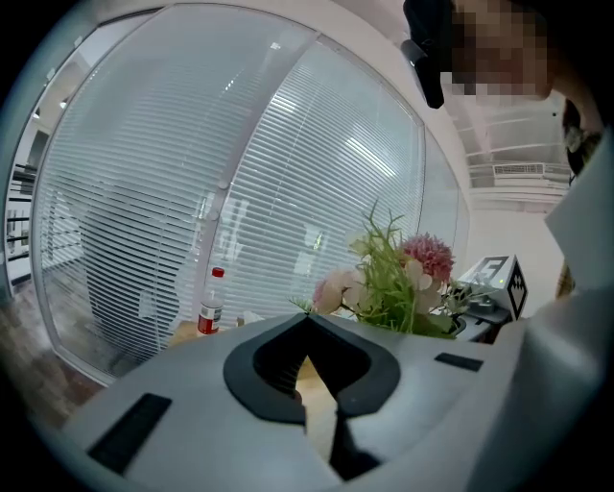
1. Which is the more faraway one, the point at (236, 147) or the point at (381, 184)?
The point at (381, 184).
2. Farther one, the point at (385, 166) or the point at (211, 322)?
The point at (385, 166).
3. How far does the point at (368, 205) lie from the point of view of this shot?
Around 63.5 cm.
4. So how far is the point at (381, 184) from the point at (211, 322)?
Around 88.7 cm.
